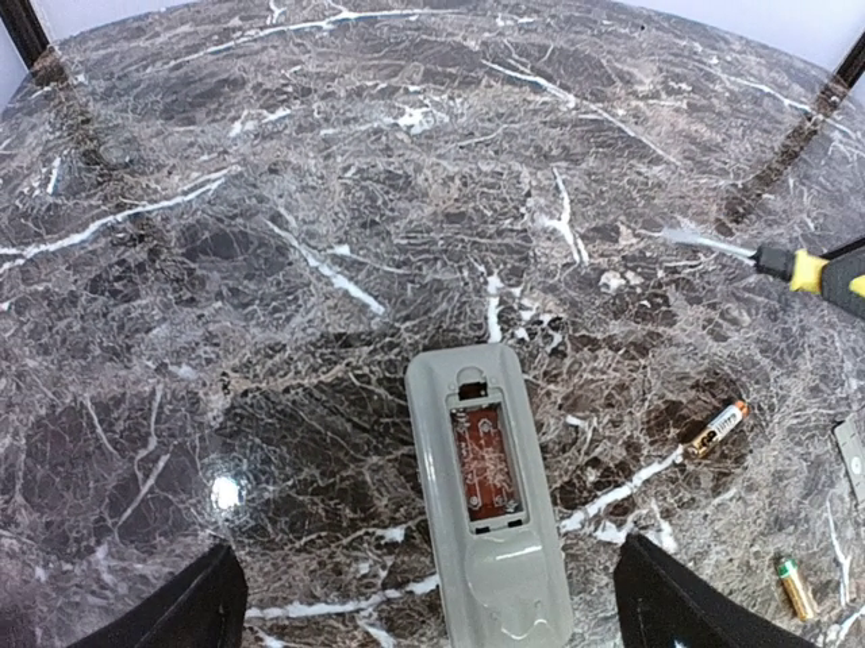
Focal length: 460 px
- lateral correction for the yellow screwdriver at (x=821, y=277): Right
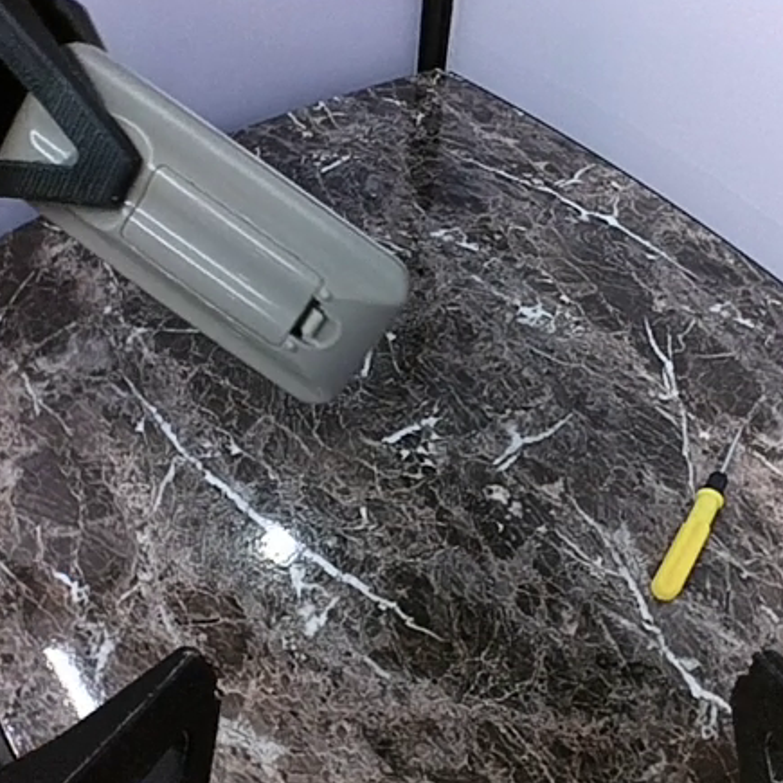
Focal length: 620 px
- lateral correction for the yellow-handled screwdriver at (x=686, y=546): Right
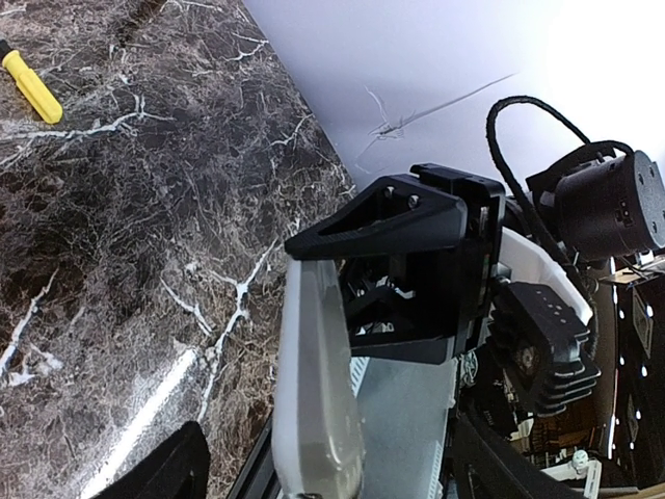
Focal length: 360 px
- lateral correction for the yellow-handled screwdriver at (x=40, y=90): Left
